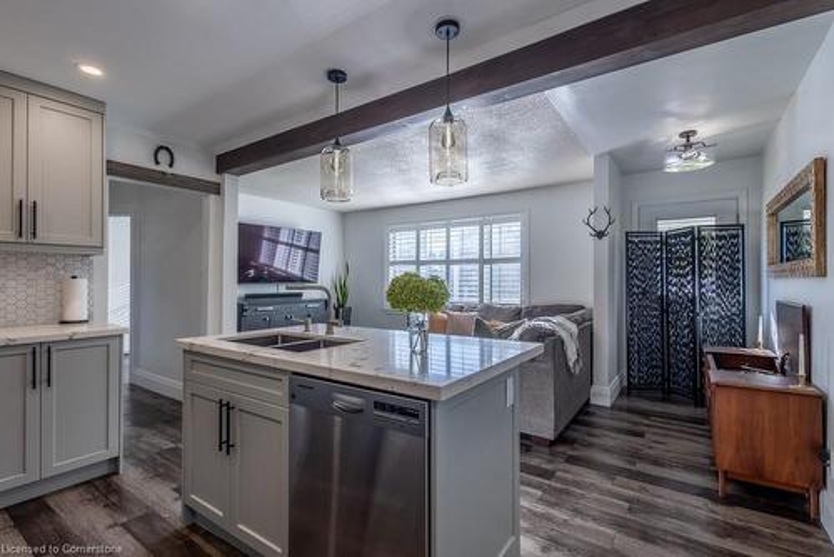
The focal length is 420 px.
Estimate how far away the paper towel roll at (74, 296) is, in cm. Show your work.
Opposite edges: (77, 274), (74, 323)
Real size ~ 34.3 cm
Size in pixels = sqrt((77 - 74)**2 + (323 - 274)**2) = 49 px
Depth = focal length * real size / size in pixels = 420 * 34.3 / 49 = 294.0 cm
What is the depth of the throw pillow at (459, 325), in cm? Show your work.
Opposite edges: (446, 324), (475, 324)
Real size ~ 31.7 cm
Size in pixels = 475 - 446 = 29 px
Depth = focal length * real size / size in pixels = 420 * 31.7 / 29 = 459.1 cm
